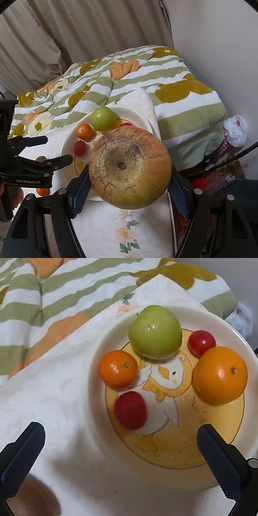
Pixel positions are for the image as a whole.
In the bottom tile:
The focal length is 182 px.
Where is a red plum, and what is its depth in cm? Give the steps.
Pixel: (130, 409)
Opposite edges: (123, 393), (138, 429)
Size in pixels = √((138 - 123)² + (429 - 393)²) = 39 px
Actual size ≈ 3.5 cm
Depth = focal length × actual size / size in pixels = 182 × 3.5 / 39 = 16.3 cm
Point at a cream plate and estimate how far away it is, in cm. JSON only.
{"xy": [252, 357], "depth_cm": 17.4}
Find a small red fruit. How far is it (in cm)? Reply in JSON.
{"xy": [201, 343], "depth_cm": 18.5}
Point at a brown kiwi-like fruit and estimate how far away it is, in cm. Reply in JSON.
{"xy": [35, 507], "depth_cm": 11.2}
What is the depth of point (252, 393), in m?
0.171
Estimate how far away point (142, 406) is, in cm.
15.7
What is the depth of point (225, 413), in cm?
17.6
